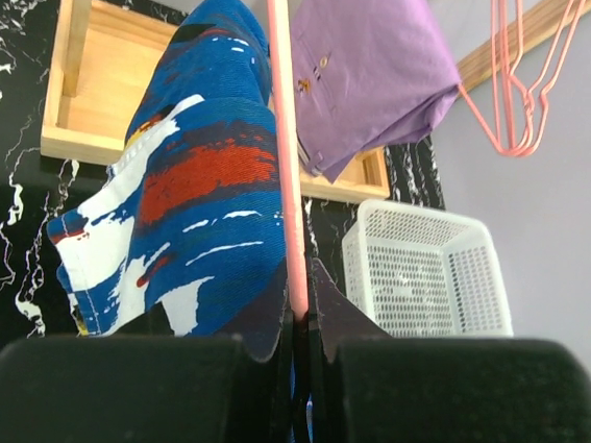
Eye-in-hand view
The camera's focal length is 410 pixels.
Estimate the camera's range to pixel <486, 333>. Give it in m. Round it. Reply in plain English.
Pixel <486, 333> lies at roughly 0.78 m from the camera.

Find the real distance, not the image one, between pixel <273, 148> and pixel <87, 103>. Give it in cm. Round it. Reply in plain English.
Straight-line distance, pixel <273, 148> to pixel <87, 103>: 52 cm.

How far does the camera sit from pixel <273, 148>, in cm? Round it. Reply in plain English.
The distance from the camera to pixel <273, 148> is 17 cm.

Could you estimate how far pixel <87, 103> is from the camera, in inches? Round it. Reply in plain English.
In this image, the depth of pixel <87, 103> is roughly 23 in.

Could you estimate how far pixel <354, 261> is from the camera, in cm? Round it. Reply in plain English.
From the viewpoint of this photo, pixel <354, 261> is 68 cm away.

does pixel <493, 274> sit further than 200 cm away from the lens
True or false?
false

